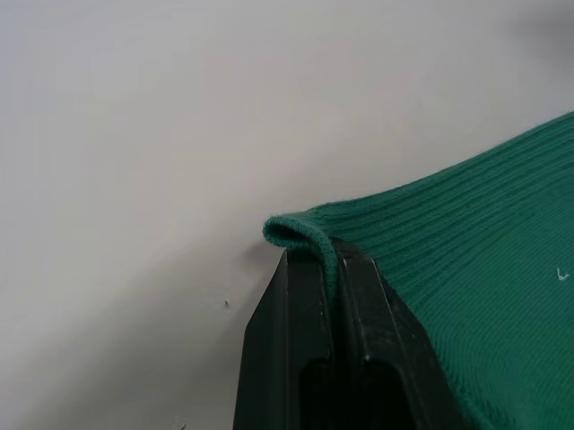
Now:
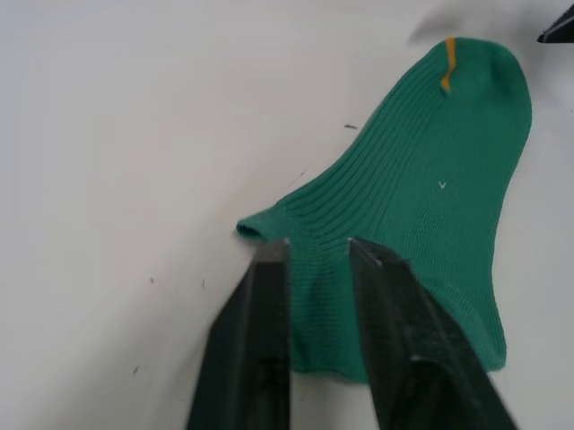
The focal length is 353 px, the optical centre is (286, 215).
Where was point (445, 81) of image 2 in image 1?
out of view
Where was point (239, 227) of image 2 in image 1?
moved
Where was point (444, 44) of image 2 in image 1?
out of view
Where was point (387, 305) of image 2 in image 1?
on the gripper
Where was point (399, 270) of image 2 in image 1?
on the gripper
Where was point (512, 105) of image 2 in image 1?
out of view
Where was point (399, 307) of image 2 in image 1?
on the gripper
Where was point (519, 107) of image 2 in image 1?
out of view
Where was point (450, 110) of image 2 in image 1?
out of view
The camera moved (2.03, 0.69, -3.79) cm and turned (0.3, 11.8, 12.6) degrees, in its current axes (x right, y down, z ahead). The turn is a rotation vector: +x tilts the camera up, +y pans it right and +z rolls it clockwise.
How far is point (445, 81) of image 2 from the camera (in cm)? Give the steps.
Match in image 1: out of view, so can't triangulate
Depth by eye ≈ 19.1 cm
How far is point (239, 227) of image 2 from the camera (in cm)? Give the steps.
Match in image 1: it moved, so can't triangulate
Depth by eye ≈ 12.3 cm
